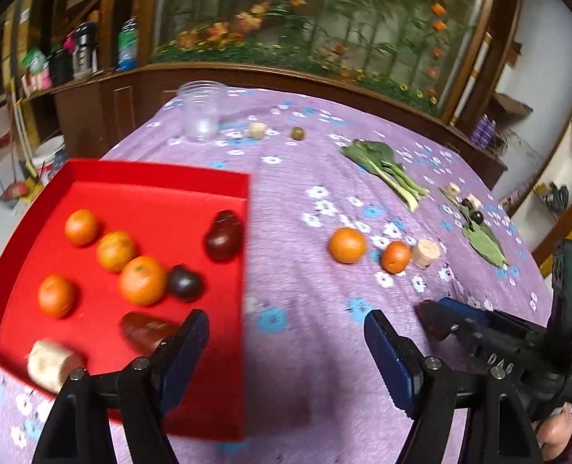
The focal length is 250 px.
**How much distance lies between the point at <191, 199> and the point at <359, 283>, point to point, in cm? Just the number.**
19.2

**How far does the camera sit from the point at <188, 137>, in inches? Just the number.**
13.8

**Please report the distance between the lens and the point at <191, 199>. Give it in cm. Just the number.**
24.8

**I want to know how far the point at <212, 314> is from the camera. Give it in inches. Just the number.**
6.7

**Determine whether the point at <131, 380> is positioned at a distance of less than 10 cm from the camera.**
Yes

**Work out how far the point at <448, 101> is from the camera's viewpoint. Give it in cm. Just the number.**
111.0

